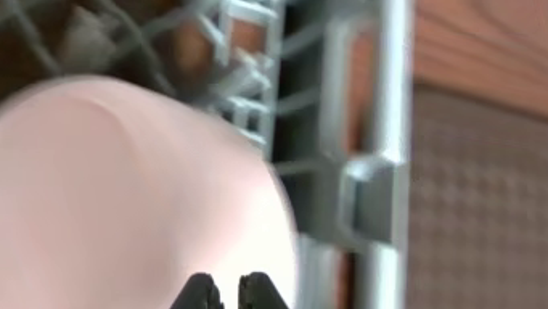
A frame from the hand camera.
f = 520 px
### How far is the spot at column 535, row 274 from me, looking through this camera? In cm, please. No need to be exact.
About 36 cm.

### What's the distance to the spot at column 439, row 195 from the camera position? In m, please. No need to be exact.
Somewhere near 0.33 m.

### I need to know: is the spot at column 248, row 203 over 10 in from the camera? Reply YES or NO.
NO

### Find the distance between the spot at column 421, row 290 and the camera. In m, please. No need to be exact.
That's 0.31 m.

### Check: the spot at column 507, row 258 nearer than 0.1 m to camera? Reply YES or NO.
NO

